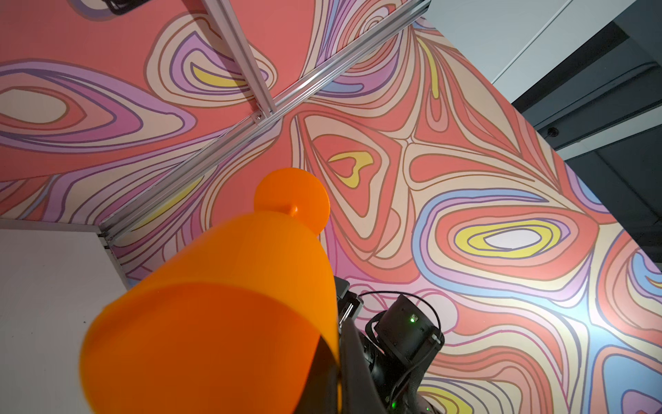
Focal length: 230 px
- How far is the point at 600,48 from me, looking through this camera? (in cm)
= 151.7
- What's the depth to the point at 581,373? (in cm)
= 48.9
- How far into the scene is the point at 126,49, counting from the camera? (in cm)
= 31.9
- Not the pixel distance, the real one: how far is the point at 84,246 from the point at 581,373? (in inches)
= 41.0
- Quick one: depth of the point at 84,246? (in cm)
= 44.5
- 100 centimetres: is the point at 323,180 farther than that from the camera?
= nope
